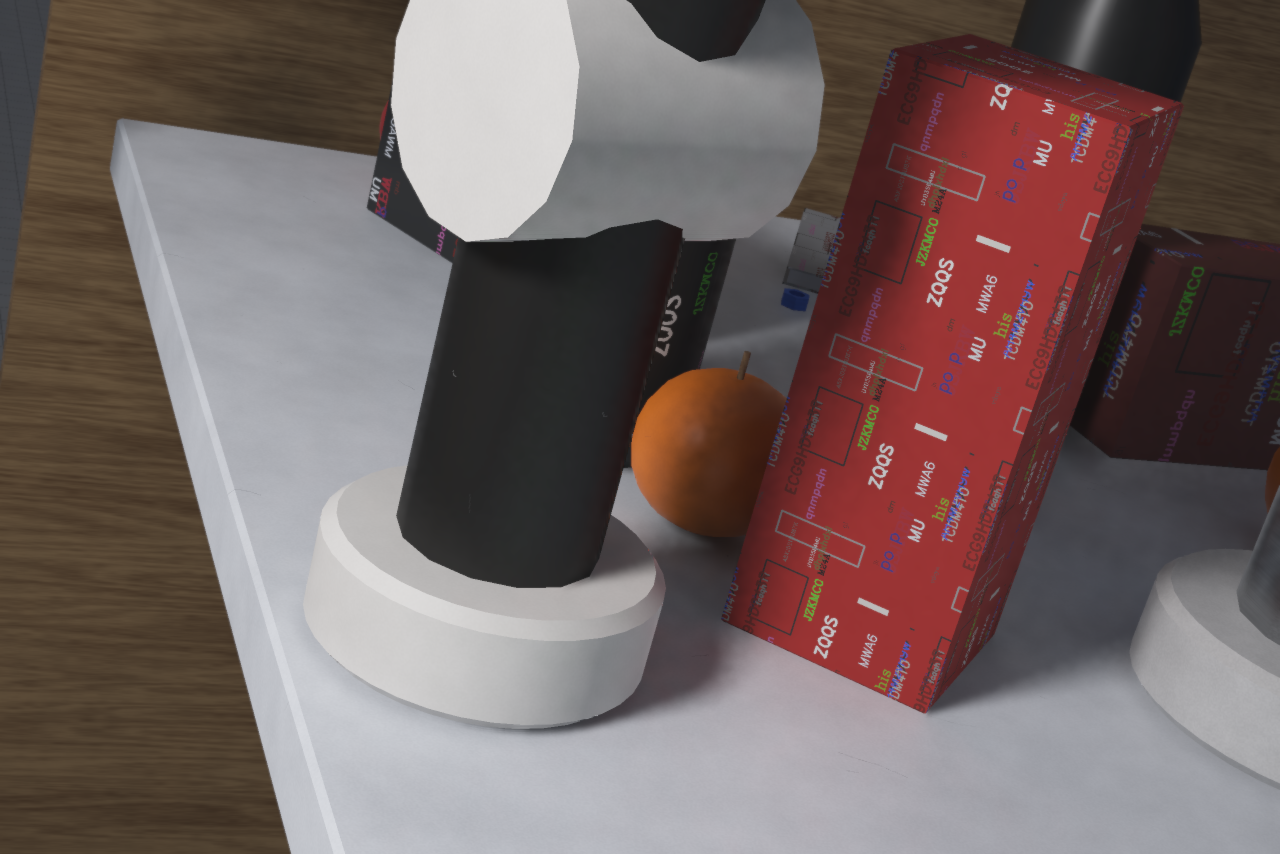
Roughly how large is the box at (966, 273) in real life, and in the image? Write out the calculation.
Real span ≈ 20.3 cm
Opposite edges: (825, 667), (1044, 58)
Span in pixels = √((1044 - 825)² + (667 - 58)²) = 647 px
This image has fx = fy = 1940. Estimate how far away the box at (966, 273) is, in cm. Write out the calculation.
Distance from the camera = focal length × real span / span in pixels = 1940 × 20.3 / 647 = 60.9 cm
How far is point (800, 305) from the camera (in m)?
0.967
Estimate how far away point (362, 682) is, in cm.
54.3
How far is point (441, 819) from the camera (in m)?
0.492
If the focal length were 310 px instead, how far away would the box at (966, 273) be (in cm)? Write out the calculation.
Distance from the camera = focal length × real span / span in pixels = 310 × 20.3 / 647 = 9.7 cm
